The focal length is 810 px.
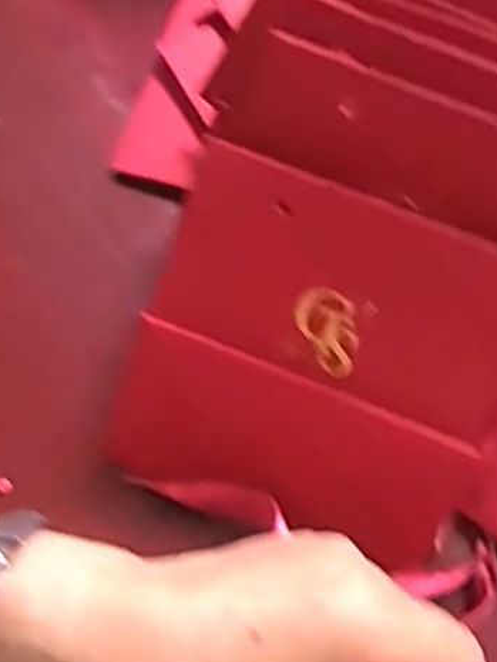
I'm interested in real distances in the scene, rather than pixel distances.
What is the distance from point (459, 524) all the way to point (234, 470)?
3.89 inches

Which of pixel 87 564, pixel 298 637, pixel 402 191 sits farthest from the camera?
pixel 402 191

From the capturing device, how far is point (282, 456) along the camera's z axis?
0.325 m

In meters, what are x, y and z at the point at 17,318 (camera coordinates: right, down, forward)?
(-0.109, -0.006, 0.385)

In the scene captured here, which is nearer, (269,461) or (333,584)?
(333,584)

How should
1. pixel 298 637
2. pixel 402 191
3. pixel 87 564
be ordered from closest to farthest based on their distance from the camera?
pixel 298 637 < pixel 87 564 < pixel 402 191

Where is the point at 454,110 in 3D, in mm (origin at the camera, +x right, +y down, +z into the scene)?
(73, -78, 294)

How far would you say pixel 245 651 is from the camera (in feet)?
0.681

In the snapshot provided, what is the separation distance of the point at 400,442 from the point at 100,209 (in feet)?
0.638

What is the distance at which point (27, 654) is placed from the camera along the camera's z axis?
0.712ft

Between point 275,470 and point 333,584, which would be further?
point 275,470

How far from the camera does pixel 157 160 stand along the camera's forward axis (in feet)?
1.400

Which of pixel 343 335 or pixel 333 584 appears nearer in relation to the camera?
pixel 333 584

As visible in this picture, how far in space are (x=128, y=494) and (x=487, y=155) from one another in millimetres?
193

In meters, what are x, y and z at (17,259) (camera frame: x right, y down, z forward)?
(-0.114, -0.035, 0.404)

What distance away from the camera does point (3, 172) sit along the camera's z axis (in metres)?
0.427

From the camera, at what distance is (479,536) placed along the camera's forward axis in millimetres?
337

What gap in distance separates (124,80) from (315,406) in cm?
22.8

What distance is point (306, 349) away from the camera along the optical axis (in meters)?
0.319

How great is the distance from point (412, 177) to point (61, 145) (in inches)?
8.18

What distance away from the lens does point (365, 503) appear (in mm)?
327

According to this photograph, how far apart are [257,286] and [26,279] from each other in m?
0.137

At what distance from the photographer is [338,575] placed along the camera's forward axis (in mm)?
224
